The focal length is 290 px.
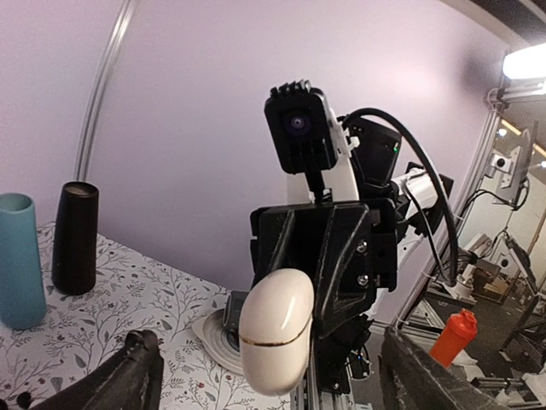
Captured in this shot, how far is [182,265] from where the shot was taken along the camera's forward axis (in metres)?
0.768

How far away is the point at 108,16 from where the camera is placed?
576 mm

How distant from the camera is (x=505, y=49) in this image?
564 mm

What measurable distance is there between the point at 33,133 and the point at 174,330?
53.5 cm

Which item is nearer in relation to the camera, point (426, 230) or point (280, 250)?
point (280, 250)

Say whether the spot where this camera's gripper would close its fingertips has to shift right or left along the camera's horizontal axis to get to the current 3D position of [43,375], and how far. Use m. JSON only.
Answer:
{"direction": "left", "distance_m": 0.332}

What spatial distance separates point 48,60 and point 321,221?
667 millimetres

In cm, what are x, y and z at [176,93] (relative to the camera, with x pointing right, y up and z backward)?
(-23.5, 26.8, -67.0)

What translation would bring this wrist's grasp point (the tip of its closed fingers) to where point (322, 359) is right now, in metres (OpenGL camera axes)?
(0.109, -0.277, -0.446)

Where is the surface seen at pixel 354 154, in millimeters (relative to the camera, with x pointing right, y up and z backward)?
(71, 40, -238)

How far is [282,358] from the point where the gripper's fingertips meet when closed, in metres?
0.009

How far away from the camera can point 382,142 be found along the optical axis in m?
0.231

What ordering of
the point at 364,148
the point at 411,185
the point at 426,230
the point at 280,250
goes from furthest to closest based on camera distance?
1. the point at 426,230
2. the point at 411,185
3. the point at 364,148
4. the point at 280,250

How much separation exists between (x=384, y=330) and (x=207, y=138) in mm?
716

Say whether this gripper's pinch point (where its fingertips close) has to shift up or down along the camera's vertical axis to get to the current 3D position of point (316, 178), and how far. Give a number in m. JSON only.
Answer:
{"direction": "up", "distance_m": 0.067}

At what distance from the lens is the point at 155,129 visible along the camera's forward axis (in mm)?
693

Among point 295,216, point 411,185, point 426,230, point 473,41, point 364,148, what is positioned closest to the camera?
point 295,216

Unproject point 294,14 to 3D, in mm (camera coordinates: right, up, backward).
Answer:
(59, 451, -607)

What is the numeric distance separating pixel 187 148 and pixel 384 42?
558 millimetres

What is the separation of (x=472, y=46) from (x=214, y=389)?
3.218 feet

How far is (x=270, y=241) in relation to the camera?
16.1cm

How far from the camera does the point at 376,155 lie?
0.235 meters

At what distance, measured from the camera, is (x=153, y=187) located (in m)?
0.727

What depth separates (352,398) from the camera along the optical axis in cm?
46.5

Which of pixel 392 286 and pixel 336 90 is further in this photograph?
pixel 336 90

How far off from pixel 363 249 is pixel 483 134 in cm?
73.1

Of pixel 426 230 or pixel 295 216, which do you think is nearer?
pixel 295 216
